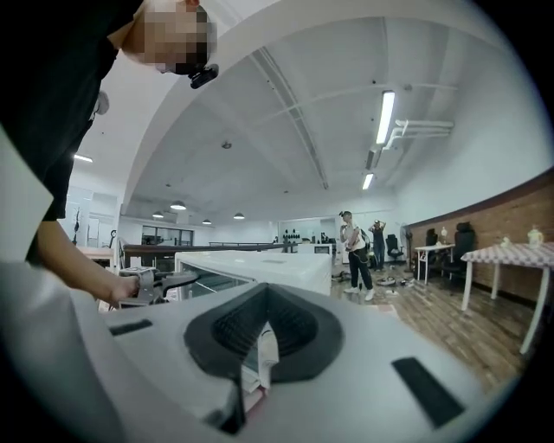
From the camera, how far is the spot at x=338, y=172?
4265 mm.
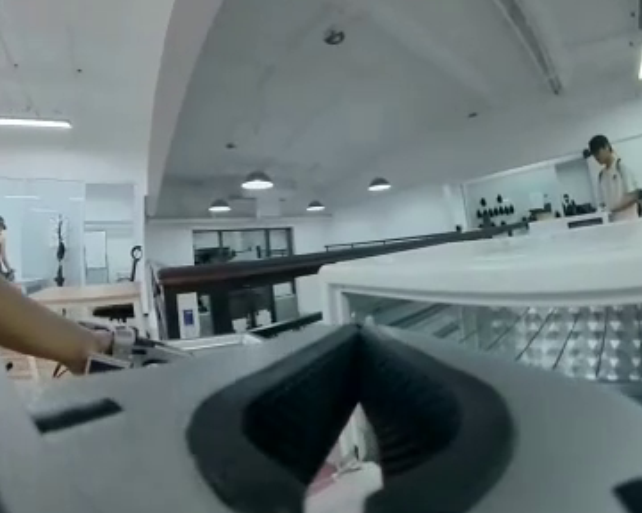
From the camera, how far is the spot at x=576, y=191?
3782 mm.
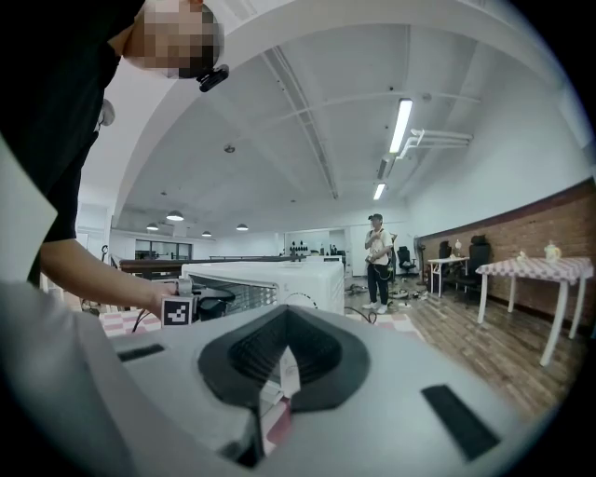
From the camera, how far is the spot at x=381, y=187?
3649 mm.
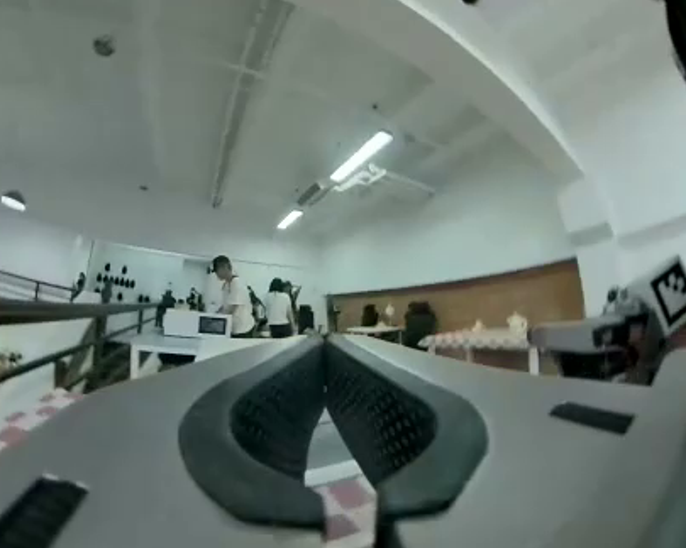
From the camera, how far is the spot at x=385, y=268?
4745 mm.
